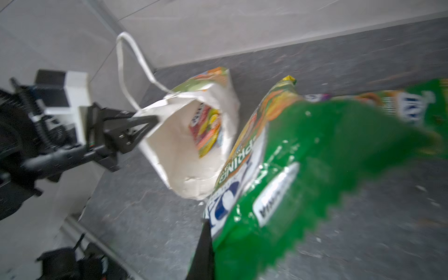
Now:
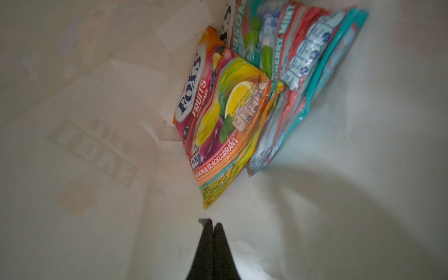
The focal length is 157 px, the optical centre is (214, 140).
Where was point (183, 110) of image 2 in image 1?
[194, 120]
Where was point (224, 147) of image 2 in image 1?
[209, 134]
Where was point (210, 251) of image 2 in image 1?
on the gripper
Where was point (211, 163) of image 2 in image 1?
[204, 140]
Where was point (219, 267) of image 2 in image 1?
on the gripper
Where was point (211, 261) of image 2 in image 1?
on the gripper
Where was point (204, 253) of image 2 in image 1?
on the gripper
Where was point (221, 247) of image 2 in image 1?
on the gripper
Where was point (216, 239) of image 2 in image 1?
on the gripper
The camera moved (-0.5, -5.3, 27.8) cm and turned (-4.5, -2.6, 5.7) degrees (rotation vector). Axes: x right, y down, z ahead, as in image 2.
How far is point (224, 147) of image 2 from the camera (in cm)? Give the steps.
Match in image 1: (209, 134)
Lens distortion: small
Corrected for the turn = (209, 134) rotated by (4.5, 2.6, -5.7) degrees = (215, 122)
Parallax in y = 122 - 147 = -25 px
Pixels from centre = 122 - 140 = -18 px
Depth = (focal length · move down - pixels from centre · move ahead) / parallax = (157 · (-5.3) - (-18) · 27.8) / (-25) = (-832.1 - (-500.4)) / (-25) = -331.7 / (-25) = 13.3 cm
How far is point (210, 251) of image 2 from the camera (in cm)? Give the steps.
Match in image 1: it moves with the camera, so can't triangulate
Depth ≈ 6.8 cm
